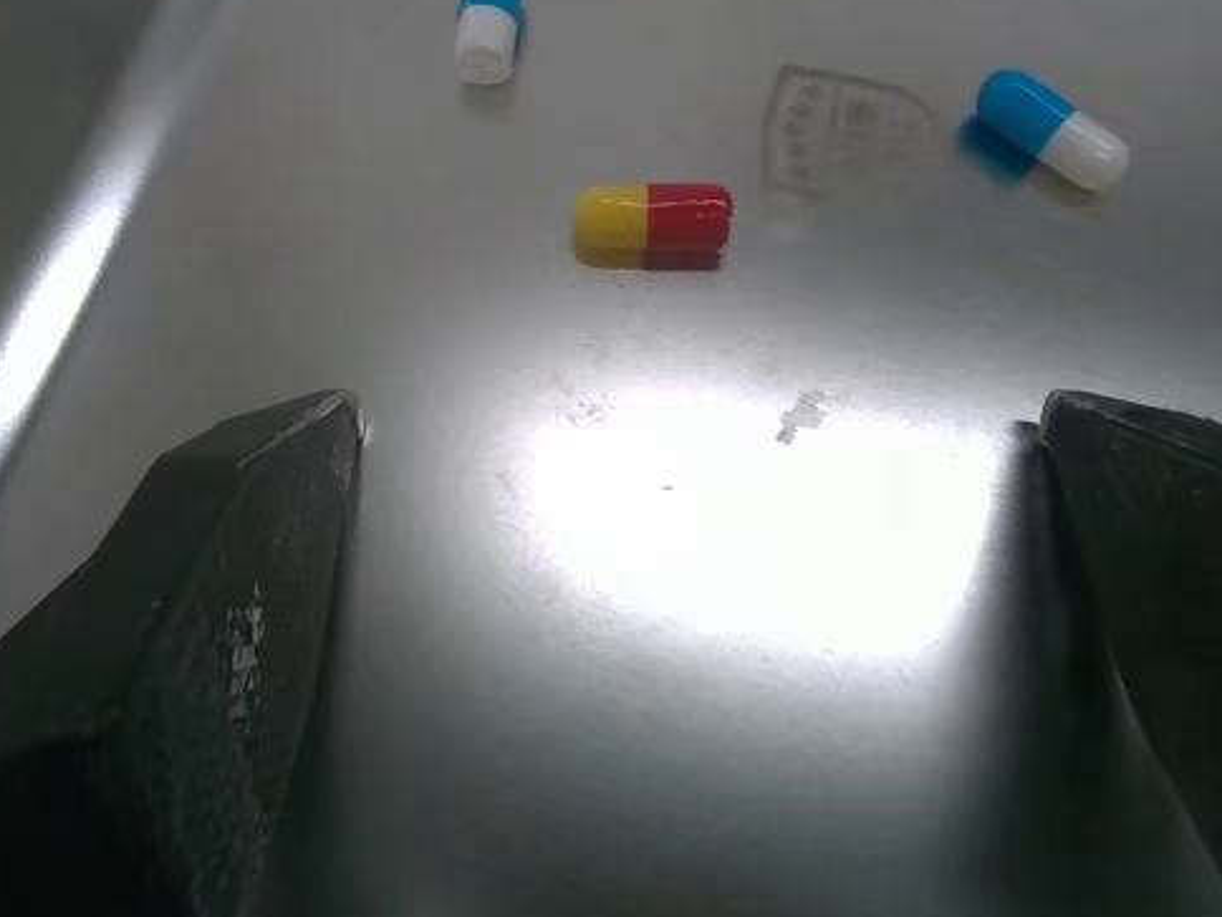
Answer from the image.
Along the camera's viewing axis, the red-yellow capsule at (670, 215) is 10.9 centimeters out.
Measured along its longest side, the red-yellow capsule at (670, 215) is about 1.7 centimeters.
